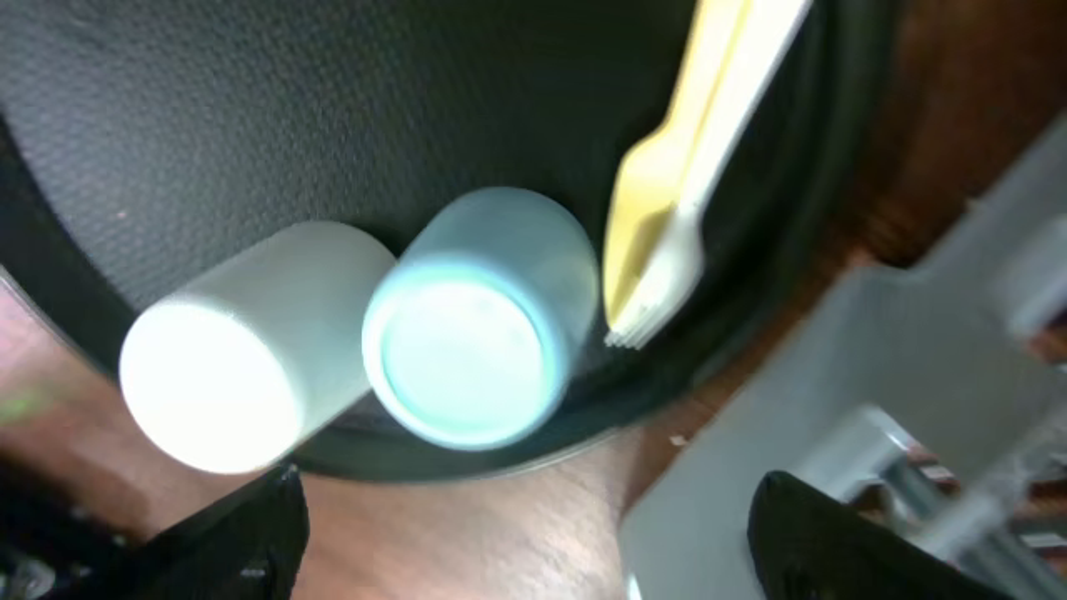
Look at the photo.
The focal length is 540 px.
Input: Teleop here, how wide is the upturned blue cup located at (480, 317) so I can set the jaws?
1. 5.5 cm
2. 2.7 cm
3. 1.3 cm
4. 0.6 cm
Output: 1
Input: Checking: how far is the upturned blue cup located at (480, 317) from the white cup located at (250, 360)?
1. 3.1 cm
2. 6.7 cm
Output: 2
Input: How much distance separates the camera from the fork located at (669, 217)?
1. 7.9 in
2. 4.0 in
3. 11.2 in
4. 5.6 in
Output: 1
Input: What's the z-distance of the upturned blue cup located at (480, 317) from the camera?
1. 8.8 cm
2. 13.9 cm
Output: 2
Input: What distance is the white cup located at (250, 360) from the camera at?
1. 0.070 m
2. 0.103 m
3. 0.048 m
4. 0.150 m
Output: 4
